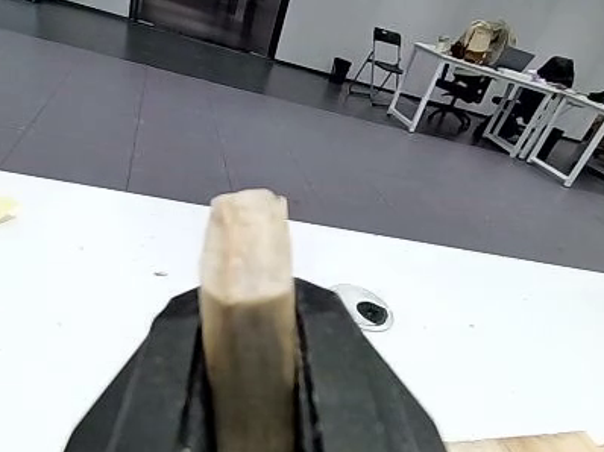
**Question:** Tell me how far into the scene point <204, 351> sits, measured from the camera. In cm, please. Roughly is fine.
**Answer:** 7

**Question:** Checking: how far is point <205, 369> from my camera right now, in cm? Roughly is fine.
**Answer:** 7

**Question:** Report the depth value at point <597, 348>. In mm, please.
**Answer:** 454

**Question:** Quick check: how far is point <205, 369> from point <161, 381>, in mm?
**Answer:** 7

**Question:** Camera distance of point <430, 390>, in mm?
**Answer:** 323

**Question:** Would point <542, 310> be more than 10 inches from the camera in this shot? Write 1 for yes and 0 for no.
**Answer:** 1

